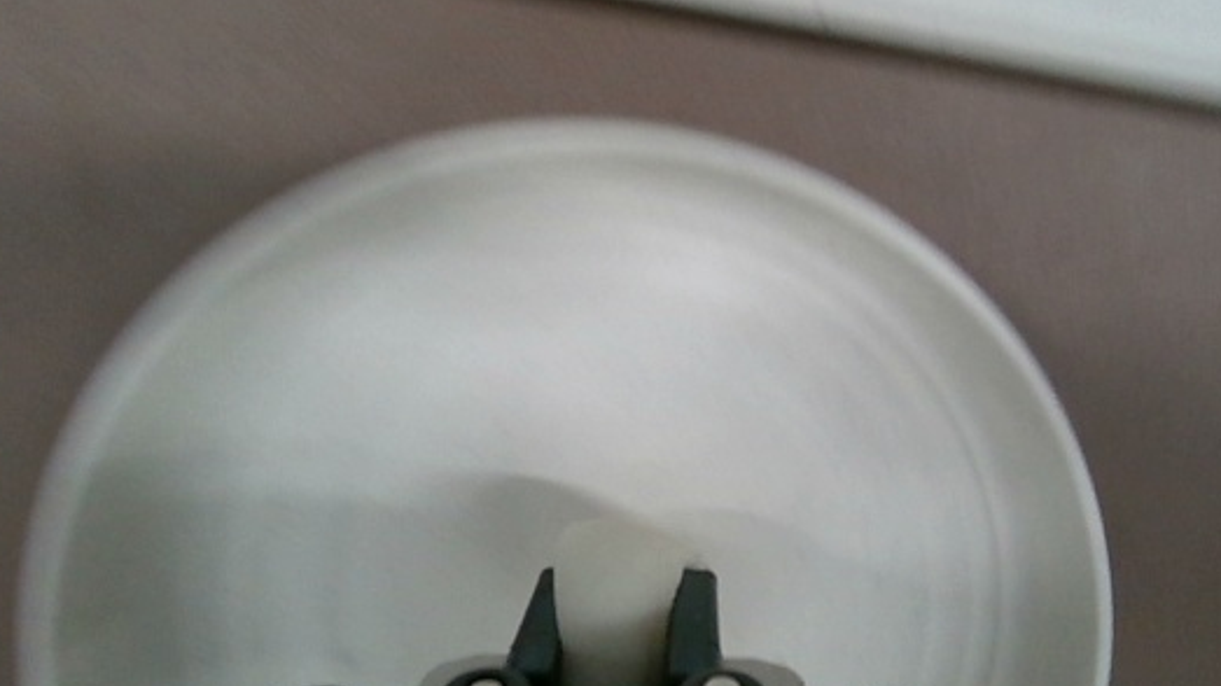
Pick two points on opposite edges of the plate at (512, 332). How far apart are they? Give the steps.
Real span ≈ 20.6 cm
Edges: (50, 466), (1077, 452)
Apparent span = √((1077 - 50)² + (466 - 452)²) = 1027 px
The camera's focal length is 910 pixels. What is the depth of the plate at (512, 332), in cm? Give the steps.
Distance = focal length · real span / apparent span = 910 · 20.6 / 1027 = 18.3 cm
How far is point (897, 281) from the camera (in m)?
0.17
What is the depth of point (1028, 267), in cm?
18.7
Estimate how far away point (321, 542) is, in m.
0.18
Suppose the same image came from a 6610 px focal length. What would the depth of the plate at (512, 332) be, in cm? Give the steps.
Distance = focal length · real span / apparent span = 6610 · 20.6 / 1027 = 132.6 cm
